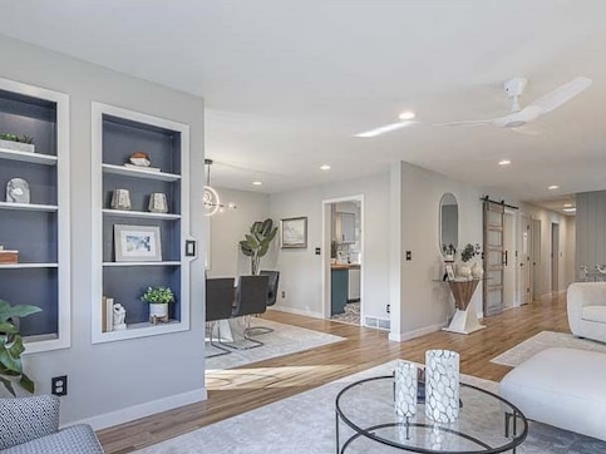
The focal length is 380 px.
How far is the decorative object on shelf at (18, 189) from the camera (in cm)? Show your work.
Edge pixels: (18, 177), (18, 203)
True span ≈ 15.9 cm
Span in the image = 203 − 177 = 26 px
Depth = focal length × true span ÷ span in the image = 380 × 15.9 ÷ 26 = 232.4 cm
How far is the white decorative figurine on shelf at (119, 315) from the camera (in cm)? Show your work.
Edge pixels: (119, 303), (119, 329)
True span ≈ 19.0 cm
Span in the image = 329 − 303 = 26 px
Depth = focal length × true span ÷ span in the image = 380 × 19.0 ÷ 26 = 277.7 cm
